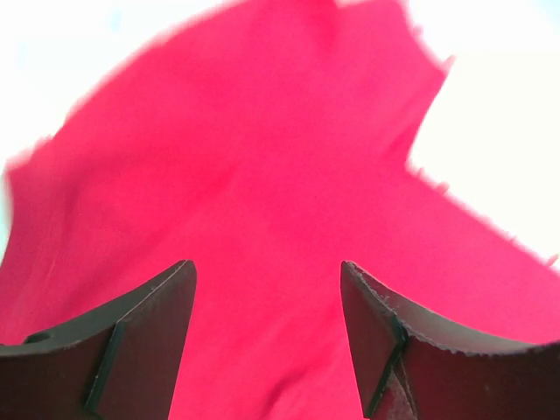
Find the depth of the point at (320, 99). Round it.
roughly 0.27 metres

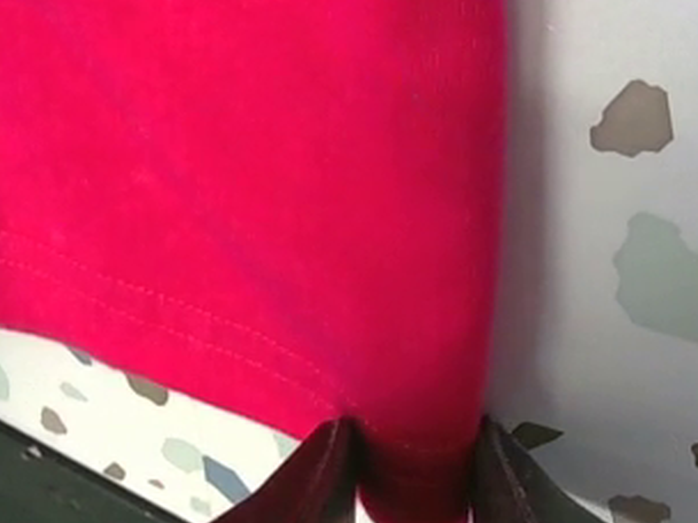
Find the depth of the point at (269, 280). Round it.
roughly 0.14 metres

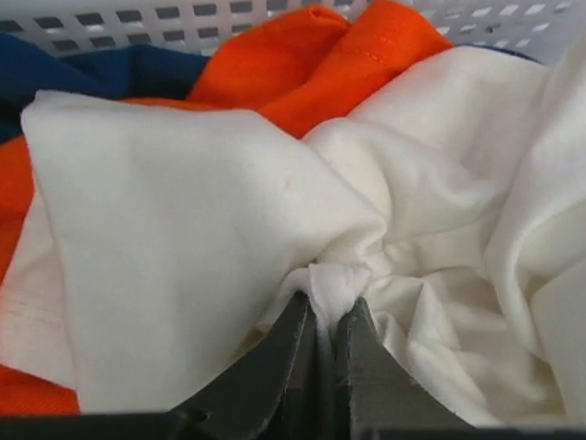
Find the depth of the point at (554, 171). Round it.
roughly 0.14 metres

